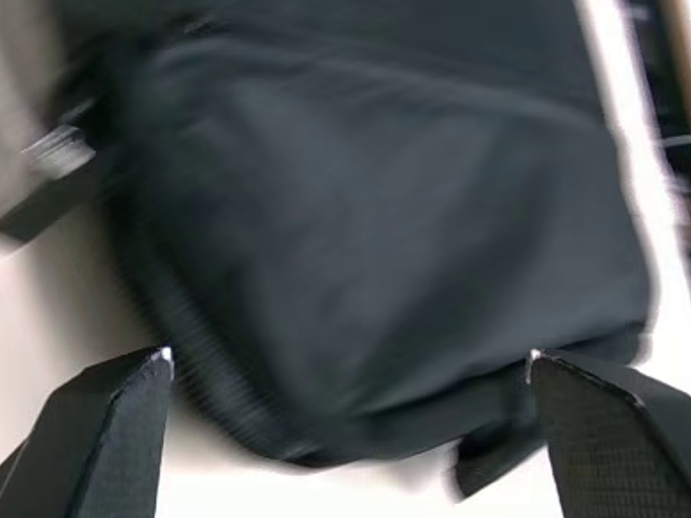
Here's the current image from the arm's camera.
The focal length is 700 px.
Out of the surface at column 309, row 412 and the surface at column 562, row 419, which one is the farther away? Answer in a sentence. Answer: Of the surface at column 309, row 412 and the surface at column 562, row 419, the one with the larger depth is the surface at column 309, row 412.
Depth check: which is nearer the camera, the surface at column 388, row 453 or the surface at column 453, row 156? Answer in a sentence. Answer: Depth-wise, of the surface at column 388, row 453 and the surface at column 453, row 156, the nearer is the surface at column 388, row 453.
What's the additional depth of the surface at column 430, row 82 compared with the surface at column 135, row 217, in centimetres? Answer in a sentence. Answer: The camera's distance to the surface at column 430, row 82 is greater than its distance to the surface at column 135, row 217 by 6.8cm.
